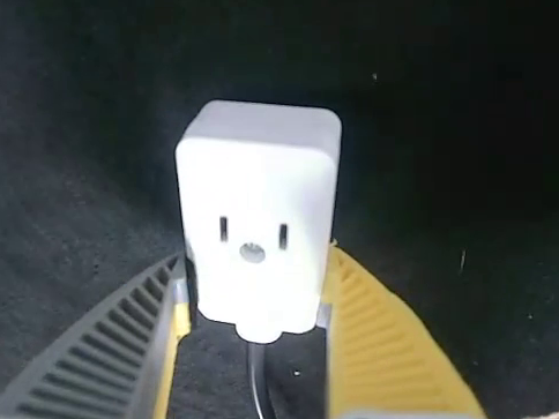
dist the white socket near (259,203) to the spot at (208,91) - 3 cm
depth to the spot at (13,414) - 8 cm
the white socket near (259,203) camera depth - 11 cm
